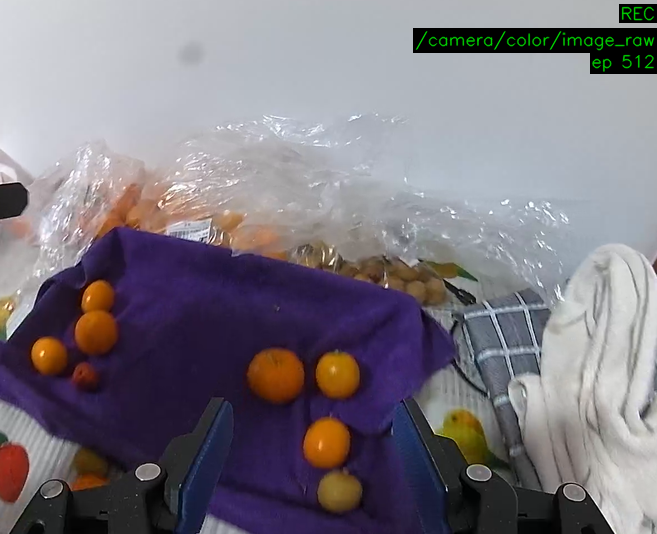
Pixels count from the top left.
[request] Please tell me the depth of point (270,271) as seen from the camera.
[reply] It's 31 cm away.
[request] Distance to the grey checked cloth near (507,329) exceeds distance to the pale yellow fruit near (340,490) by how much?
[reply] 11 cm farther.
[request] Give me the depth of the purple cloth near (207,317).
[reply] About 29 cm from the camera.
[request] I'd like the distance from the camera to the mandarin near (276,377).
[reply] 22 cm.
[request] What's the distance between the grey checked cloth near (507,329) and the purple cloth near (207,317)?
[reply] Roughly 27 cm.
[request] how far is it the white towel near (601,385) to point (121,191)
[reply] 50 cm or so.
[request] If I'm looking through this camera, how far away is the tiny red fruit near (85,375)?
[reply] Close to 20 cm.
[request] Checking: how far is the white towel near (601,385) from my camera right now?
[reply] I'd say 18 cm.
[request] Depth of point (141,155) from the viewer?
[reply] I'd estimate 41 cm.
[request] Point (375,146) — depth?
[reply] 30 cm, roughly.
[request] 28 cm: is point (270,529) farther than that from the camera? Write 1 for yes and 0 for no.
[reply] 0
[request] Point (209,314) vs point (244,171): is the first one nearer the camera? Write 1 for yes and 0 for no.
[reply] 1
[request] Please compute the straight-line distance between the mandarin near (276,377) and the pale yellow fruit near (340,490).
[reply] They're about 9 cm apart.
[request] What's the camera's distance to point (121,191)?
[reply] The camera is 34 cm from point (121,191).
